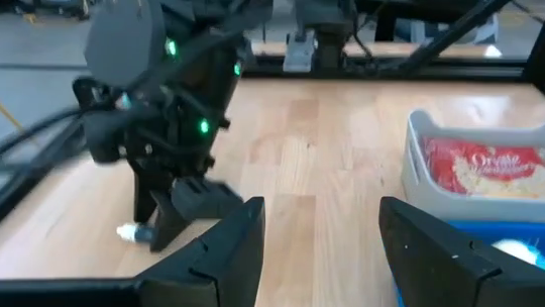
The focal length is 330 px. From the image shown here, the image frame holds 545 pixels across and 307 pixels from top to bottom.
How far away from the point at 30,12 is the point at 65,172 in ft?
14.73

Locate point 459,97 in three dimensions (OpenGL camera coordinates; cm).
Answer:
(31.5, 9.4, -52.8)

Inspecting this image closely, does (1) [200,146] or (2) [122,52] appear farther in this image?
(1) [200,146]

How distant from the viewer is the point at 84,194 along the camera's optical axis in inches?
16.23

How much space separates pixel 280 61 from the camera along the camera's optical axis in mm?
632

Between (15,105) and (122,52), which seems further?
(15,105)

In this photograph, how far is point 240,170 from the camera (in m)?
0.43

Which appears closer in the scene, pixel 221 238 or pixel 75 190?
pixel 221 238

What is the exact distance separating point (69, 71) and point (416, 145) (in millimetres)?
3078

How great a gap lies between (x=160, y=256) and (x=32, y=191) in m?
0.21

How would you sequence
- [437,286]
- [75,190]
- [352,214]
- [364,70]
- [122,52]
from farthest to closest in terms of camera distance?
[364,70] → [75,190] → [352,214] → [122,52] → [437,286]

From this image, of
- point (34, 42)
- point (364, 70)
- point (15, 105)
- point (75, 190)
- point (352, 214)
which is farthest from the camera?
point (34, 42)

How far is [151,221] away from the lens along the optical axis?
357 mm

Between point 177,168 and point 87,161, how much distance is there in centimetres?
23.4

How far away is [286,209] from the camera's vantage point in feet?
1.22

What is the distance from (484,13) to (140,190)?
0.55m

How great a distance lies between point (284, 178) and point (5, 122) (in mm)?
2482

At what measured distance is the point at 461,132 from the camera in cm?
36.7

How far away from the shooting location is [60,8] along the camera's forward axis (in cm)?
372.7

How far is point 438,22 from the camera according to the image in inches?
28.78

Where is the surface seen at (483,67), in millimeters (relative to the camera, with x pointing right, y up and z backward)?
(385, 157, -568)

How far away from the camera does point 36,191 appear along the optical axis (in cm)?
42.2

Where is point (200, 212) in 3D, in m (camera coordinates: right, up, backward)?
(-0.056, -0.046, -0.260)
